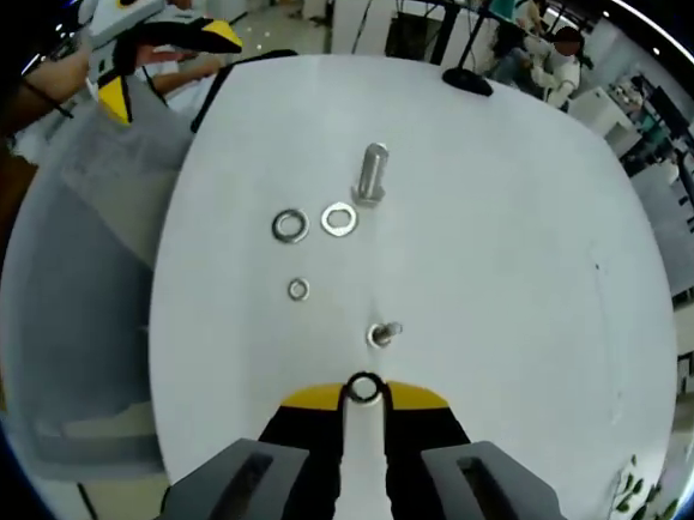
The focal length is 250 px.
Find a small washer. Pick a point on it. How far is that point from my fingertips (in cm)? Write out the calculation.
Where the fingertips would meet: at (364, 388), depth ≈ 12.5 cm
Small washer: at (336, 207), depth ≈ 24.1 cm
Ahead = object depth - fingertip depth = 24.1 - 12.5 = 11.6 cm
Right of the fingertips ≈ -2.4 cm
Down from the fingertips ≈ -12.4 cm
Distance = sqrt(ahead^2 + right^2 + down^2) = sqrt(11.6^2 + (-2.4)^2 + (-12.4)^2) = 17.1 cm
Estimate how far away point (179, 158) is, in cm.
25.7
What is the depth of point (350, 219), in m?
0.239
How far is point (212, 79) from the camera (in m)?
0.552
